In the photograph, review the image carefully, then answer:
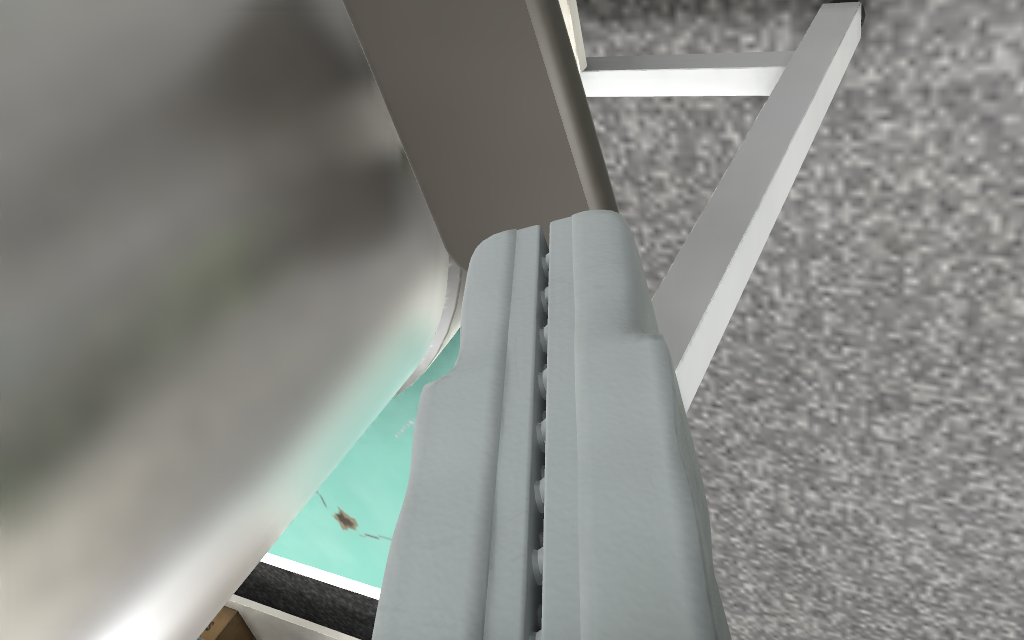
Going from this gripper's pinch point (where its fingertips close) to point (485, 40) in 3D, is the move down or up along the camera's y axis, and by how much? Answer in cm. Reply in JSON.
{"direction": "up", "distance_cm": 4.4}

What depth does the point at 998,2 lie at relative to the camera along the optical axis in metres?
0.89

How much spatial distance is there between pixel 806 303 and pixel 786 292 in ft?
0.10

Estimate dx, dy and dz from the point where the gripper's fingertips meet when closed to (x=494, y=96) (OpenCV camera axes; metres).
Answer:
(-0.012, -0.034, 0.051)

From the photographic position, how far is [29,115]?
152mm

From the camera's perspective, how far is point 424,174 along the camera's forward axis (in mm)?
220

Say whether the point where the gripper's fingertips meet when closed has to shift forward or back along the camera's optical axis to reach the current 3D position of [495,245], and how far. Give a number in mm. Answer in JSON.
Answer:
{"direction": "back", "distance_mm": 24}

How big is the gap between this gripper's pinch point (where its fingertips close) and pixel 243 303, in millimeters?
76

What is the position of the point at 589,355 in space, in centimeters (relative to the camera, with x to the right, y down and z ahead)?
(0.8, 0.4, 9.4)

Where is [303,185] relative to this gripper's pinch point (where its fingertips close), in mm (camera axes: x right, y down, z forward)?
(-55, -14, 51)

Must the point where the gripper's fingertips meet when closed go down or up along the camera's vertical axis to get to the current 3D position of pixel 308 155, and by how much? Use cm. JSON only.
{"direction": "up", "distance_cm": 2.1}

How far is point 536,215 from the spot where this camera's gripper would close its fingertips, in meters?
0.07

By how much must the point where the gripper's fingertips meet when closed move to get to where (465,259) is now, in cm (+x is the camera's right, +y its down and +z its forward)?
(-2.1, 0.0, 8.7)

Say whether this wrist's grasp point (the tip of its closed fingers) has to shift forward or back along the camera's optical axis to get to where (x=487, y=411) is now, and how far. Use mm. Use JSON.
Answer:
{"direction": "back", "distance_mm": 54}

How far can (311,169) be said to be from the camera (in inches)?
7.82

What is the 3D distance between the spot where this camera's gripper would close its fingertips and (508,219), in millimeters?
72

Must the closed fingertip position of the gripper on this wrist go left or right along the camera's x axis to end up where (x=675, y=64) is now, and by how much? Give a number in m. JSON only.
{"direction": "right", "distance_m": 0.160}

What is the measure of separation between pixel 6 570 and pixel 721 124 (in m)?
1.06

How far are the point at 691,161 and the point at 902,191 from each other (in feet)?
0.84

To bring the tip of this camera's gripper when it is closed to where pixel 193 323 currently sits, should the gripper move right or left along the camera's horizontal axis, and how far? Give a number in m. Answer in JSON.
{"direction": "left", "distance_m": 0.071}
